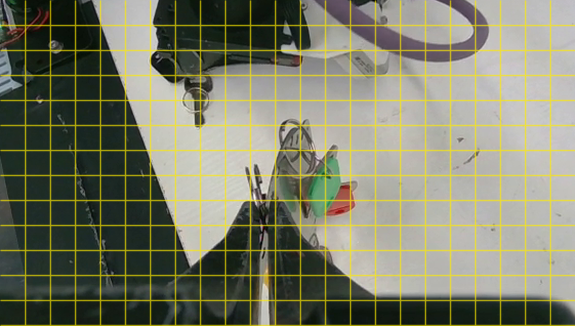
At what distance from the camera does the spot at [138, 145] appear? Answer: About 38.7 centimeters.
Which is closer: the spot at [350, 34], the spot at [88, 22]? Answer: The spot at [350, 34].
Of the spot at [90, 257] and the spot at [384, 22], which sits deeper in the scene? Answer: The spot at [90, 257].
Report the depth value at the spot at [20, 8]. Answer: About 43.4 centimeters.
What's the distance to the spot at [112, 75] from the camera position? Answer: About 41.5 centimeters.
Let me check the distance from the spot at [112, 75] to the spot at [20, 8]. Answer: About 12.8 centimeters.
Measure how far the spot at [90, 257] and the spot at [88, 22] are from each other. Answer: About 24.2 centimeters.
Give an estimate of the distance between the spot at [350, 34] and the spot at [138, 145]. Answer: About 21.2 centimeters.
